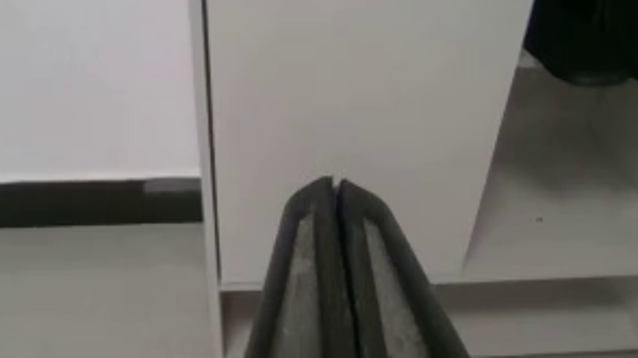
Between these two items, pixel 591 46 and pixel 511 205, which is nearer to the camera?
pixel 591 46

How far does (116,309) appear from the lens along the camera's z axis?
884mm

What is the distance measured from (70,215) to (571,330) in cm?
68.9

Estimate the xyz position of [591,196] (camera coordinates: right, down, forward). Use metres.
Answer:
(0.336, 0.023, 0.895)

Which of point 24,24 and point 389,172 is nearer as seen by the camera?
point 389,172

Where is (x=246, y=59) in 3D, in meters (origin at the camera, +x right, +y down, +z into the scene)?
(-0.061, -0.096, 0.577)

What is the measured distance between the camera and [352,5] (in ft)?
1.856

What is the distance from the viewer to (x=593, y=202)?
88.5 cm

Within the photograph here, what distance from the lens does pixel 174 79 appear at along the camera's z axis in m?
0.887

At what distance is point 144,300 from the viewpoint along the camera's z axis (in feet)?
2.954

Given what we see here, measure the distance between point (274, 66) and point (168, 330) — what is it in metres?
0.429

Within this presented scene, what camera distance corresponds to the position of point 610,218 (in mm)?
867

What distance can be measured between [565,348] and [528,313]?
6.1cm

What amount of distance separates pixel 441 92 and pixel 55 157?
554 mm

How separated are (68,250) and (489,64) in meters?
0.628

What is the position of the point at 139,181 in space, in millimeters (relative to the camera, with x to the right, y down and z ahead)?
(-249, 3, 959)

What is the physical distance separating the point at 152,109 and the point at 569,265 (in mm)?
543

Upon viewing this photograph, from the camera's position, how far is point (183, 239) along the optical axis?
986mm

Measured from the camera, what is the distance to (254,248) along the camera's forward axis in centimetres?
69.9

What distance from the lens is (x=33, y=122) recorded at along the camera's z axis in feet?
2.944

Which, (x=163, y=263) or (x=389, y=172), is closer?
(x=389, y=172)
